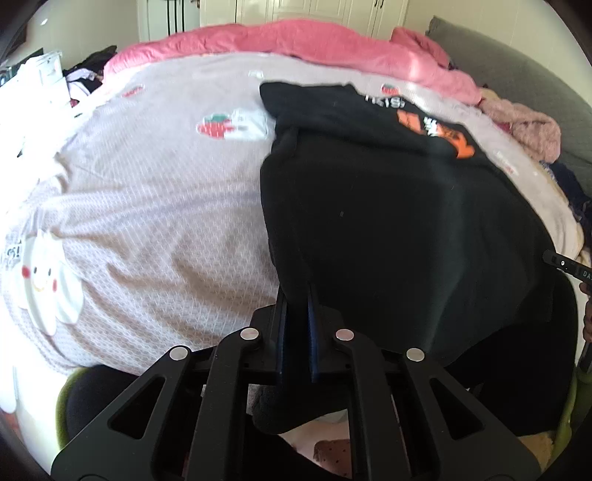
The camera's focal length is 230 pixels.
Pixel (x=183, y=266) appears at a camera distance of 0.13 metres.
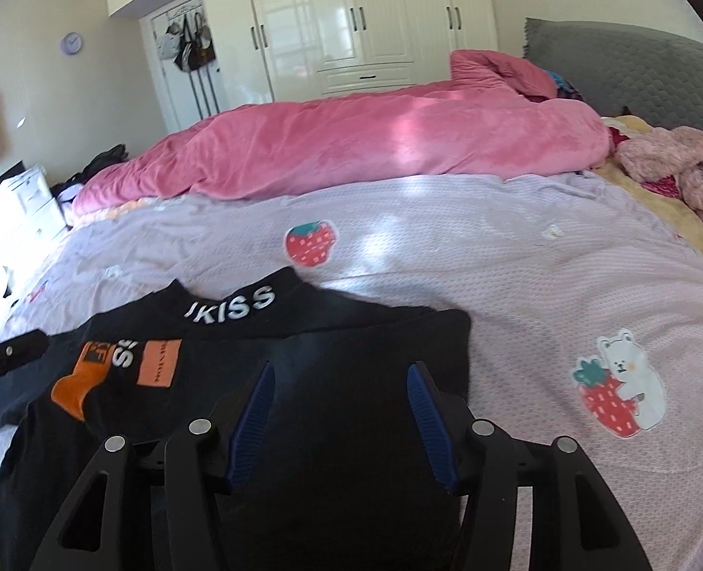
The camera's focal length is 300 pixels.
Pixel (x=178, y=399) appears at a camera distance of 0.19 metres.
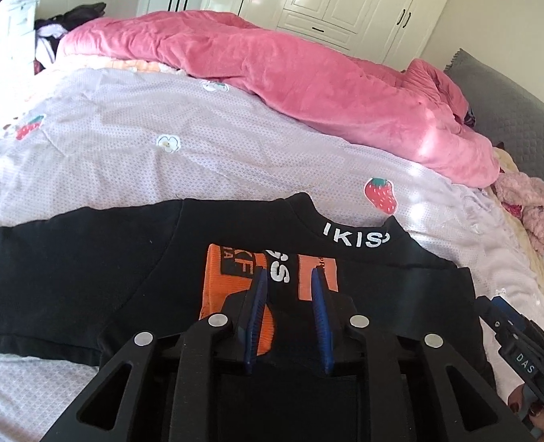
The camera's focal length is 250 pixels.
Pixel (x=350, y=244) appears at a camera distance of 0.27 metres.
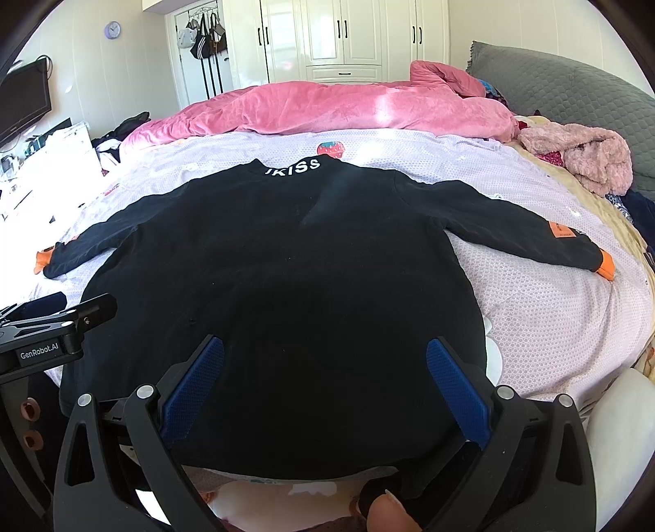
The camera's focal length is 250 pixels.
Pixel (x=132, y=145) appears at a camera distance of 0.76 metres.
